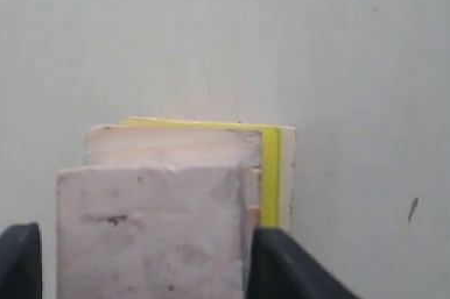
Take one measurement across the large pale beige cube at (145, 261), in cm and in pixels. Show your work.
True size ≈ 3.7 cm
Opposite edges: (58, 261), (241, 261)
Size in pixels = 241 − 58 = 183 px
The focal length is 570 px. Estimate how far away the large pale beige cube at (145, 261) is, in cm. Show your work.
Depth = focal length × true size ÷ size in pixels = 570 × 3.7 ÷ 183 = 11.5 cm
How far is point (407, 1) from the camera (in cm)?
33.0
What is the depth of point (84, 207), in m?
0.12
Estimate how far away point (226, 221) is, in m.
0.11
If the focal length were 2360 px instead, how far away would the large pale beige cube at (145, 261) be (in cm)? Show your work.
Depth = focal length × true size ÷ size in pixels = 2360 × 3.7 ÷ 183 = 47.7 cm
